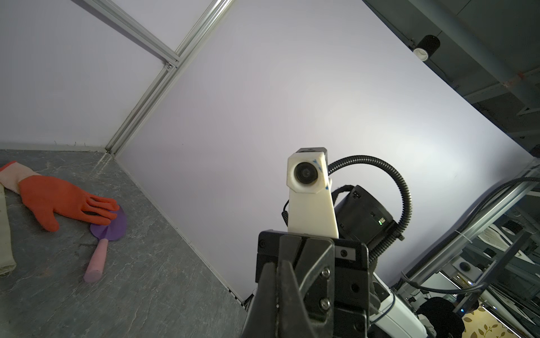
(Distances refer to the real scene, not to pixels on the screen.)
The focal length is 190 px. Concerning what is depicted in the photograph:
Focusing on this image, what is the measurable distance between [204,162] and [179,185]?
12.4 cm

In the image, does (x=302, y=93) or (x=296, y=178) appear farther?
(x=302, y=93)

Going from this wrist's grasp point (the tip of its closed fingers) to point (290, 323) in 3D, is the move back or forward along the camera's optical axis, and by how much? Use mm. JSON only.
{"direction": "back", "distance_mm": 34}

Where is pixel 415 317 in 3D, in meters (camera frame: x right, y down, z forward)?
(0.264, 0.261, 0.351)

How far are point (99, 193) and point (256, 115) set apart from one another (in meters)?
0.51

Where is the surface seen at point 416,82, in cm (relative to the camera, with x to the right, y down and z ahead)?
(45.0, -24.7, 59.6)

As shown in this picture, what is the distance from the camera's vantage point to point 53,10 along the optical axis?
0.38m

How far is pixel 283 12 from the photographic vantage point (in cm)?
63.3

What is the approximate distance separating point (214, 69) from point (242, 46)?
4.86 inches

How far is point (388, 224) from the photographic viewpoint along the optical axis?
0.714 feet

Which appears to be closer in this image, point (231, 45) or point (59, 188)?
point (59, 188)

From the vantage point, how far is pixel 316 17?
2.039 feet

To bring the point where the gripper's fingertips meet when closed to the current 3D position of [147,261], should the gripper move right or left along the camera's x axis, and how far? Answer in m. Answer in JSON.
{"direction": "left", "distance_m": 0.327}

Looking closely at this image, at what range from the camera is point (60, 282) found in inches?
13.60

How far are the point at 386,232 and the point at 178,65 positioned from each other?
755 mm

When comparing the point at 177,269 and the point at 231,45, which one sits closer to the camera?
the point at 177,269

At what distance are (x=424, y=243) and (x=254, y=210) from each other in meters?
0.56

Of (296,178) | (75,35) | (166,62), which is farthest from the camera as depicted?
(166,62)

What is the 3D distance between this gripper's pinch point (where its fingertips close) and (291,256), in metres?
0.05

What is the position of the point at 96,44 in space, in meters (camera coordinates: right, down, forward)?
(-0.442, -0.284, 0.471)

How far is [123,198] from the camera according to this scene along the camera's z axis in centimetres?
57.4

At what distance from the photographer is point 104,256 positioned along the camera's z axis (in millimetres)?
400

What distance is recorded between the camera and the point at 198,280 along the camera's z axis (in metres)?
0.57

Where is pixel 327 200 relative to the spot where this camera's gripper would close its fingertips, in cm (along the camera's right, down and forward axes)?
(4.8, -2.3, 7.1)

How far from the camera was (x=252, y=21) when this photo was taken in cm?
64.6

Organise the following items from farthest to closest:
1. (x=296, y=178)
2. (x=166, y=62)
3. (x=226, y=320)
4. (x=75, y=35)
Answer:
(x=166, y=62) > (x=226, y=320) > (x=75, y=35) > (x=296, y=178)

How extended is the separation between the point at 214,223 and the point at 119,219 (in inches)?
10.76
